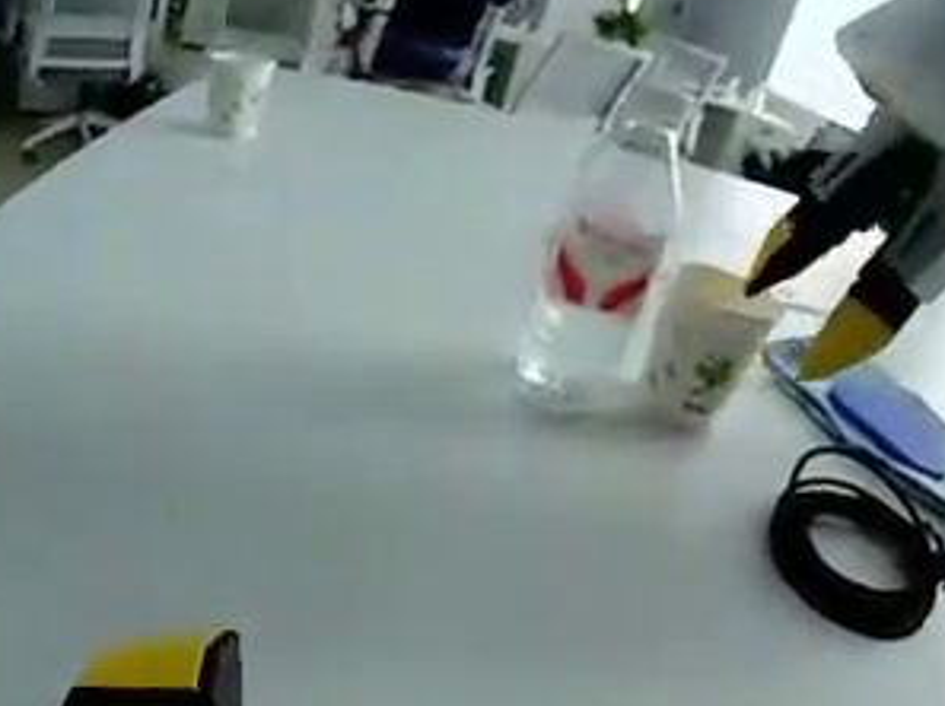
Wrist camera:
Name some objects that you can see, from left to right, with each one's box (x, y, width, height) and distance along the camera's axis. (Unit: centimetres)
white paper cup: [207, 51, 67, 89]; 55.9 cm
white office chair: [509, 32, 143, 89]; 212.8 cm
clear plastic bottle: [515, 124, 166, 289]; 31.7 cm
green potted plant: [592, 0, 60, 48]; 343.8 cm
white office chair: [601, 35, 128, 114]; 326.4 cm
white paper cup: [646, 264, 140, 165]; 35.4 cm

